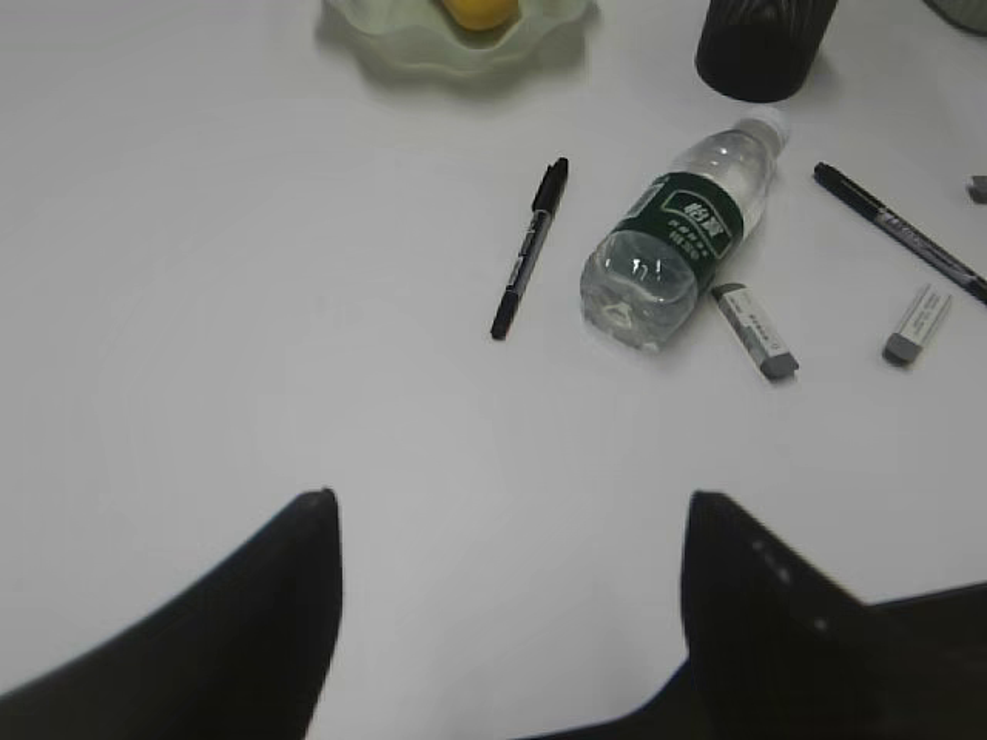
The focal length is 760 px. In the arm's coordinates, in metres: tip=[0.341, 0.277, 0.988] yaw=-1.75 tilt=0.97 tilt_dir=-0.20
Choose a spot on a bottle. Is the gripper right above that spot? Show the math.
Bottle: pixel (645, 276)
Spot straight below the gripper: (480, 737)
Offset right in the image ≈ 0.078 m
Offset up in the image ≈ 0.198 m
Image right, in the arm's axes = (cos(yaw), sin(yaw)) = (cos(-1.75), sin(-1.75)) = (-0.178, -0.984)
Image up, in the arm's axes = (-sin(yaw), cos(yaw)) = (0.984, -0.178)
Move = offset right * image right + offset up * image up = 0.078 * (-0.178, -0.984) + 0.198 * (0.984, -0.178) = (0.181, -0.112) m
Goal = tip + move = (0.341, 0.277) + (0.181, -0.112) = (0.522, 0.165) m
Distance to move = sqrt(0.181^2 + (-0.112)^2) = 0.213 m
Lined up (within 0.02 m)? 0.213 >= 0.02, so no
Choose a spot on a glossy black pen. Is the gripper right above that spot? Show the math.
Glossy black pen: pixel (552, 184)
Spot straight below the gripper: (480, 737)
Offset right in the image ≈ 0.039 m
Offset up in the image ≈ 0.300 m
Image right, in the arm's axes = (cos(yaw), sin(yaw)) = (cos(-1.75), sin(-1.75)) = (-0.178, -0.984)
Image up, in the arm's axes = (-sin(yaw), cos(yaw)) = (0.984, -0.178)
Move = offset right * image right + offset up * image up = 0.039 * (-0.178, -0.984) + 0.300 * (0.984, -0.178) = (0.288, -0.092) m
Goal = tip + move = (0.341, 0.277) + (0.288, -0.092) = (0.629, 0.185) m
Distance to move = sqrt(0.288^2 + (-0.092)^2) = 0.302 m
Lined up (within 0.02 m)? 0.302 >= 0.02, so no
